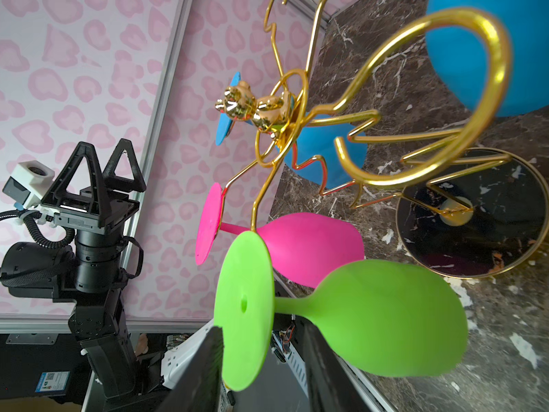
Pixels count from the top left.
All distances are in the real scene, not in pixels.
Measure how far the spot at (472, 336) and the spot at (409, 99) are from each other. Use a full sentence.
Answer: The distance from the spot at (472, 336) to the spot at (409, 99) is 34.4 cm.
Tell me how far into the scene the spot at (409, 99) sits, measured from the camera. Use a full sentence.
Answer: Measured from the camera, the spot at (409, 99) is 41.8 cm away.
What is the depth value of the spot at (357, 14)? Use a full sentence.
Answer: Seen from the camera, the spot at (357, 14) lies at a depth of 59.5 cm.
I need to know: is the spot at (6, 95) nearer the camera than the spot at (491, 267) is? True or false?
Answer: false
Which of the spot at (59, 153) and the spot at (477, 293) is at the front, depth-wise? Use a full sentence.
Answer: When the spot at (59, 153) and the spot at (477, 293) are compared by distance to the camera, the closer is the spot at (477, 293).
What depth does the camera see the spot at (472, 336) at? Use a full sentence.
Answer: The distance from the camera to the spot at (472, 336) comes out to 28.0 cm.
